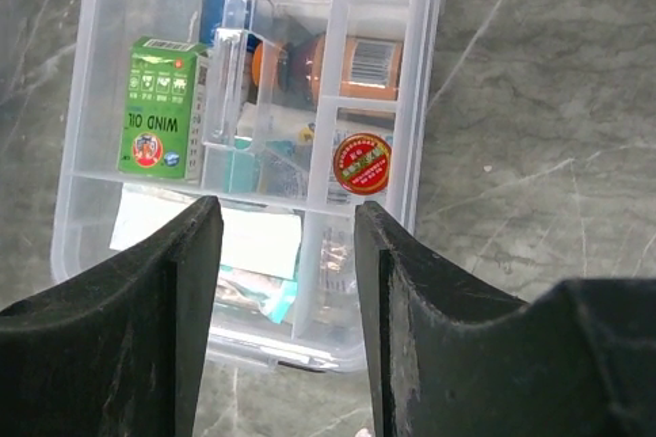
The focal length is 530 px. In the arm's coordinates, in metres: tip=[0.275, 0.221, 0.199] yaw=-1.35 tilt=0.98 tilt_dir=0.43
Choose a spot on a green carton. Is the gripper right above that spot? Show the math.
Green carton: pixel (160, 141)
Where the gripper would land: (352, 197)
Error right in the picture ≈ -0.083 m
Error up in the picture ≈ 0.023 m
Picture right, in the arm's axes = (cos(yaw), sin(yaw)) = (cos(-1.35), sin(-1.35)) = (0.219, -0.976)
Picture up, in the arm's axes = (-sin(yaw), cos(yaw)) = (0.976, 0.219)
Move = error right * picture right + error up * picture up = -0.083 * (0.219, -0.976) + 0.023 * (0.976, 0.219) = (0.004, 0.086) m
New position = tip + move = (0.275, 0.221) + (0.004, 0.086) = (0.279, 0.307) m
Length of the move = sqrt(0.004^2 + 0.086^2) = 0.086 m
Lined up (within 0.02 m)? 0.086 >= 0.02, so no
